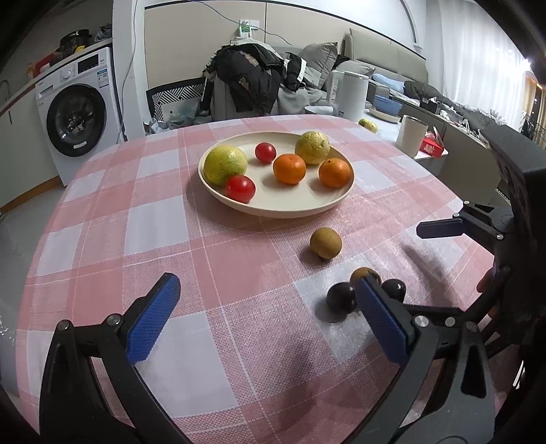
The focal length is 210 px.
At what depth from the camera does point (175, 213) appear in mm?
219

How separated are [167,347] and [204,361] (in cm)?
3.0

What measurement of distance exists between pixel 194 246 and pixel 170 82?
1.82m

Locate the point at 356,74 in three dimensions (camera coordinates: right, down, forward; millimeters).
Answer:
(381, -598, 697)

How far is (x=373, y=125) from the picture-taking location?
678mm

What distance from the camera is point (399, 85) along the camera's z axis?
158.2cm

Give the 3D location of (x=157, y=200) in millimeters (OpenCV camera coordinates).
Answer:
(-136, -16, 235)

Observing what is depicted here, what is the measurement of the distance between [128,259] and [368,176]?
1.098ft

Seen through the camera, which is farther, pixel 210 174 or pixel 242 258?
pixel 210 174

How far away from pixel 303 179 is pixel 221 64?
103.9cm

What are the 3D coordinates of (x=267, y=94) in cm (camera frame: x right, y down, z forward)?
(-0.3, -64.6, 101.0)

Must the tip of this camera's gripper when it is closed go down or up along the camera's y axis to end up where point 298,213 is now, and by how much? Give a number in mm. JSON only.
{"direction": "up", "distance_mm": 35}

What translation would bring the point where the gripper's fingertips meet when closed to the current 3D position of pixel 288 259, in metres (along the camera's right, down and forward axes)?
(0.018, 0.006, 0.052)

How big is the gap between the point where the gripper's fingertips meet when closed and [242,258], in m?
0.06

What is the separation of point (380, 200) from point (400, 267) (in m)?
0.11

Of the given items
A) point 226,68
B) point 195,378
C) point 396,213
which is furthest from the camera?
point 226,68

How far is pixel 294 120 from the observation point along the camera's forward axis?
0.47m

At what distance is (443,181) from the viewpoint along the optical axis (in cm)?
85.6

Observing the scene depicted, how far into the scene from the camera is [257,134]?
1.071 feet

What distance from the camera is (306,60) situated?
127.4 cm

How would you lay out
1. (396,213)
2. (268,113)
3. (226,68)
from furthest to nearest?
(268,113) → (226,68) → (396,213)

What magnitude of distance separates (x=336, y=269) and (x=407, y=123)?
64.8cm

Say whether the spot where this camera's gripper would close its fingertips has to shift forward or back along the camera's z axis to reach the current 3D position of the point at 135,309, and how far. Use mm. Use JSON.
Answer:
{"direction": "back", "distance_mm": 60}

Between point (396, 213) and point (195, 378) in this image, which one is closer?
point (195, 378)

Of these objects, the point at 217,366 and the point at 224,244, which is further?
the point at 224,244

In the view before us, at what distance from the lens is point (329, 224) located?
0.707 feet

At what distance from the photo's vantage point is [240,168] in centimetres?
22.9
